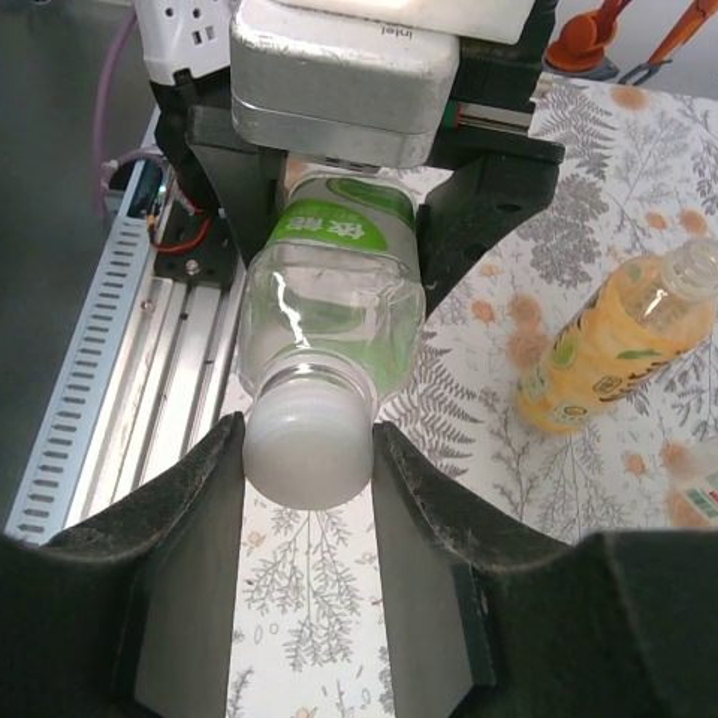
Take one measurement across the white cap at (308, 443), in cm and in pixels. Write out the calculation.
Real span ≈ 3.2 cm
Opposite edges: (308, 377), (308, 509)
Apparent span = 509 - 377 = 132 px
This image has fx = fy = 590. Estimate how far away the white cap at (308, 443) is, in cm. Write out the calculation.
Distance = focal length · real span / apparent span = 590 · 3.2 / 132 = 14.3 cm
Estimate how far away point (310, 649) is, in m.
0.40
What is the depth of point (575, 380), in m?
0.39
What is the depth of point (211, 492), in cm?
9.7
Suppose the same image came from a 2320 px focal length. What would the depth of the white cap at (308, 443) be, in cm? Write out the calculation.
Distance = focal length · real span / apparent span = 2320 · 3.2 / 132 = 56.2 cm
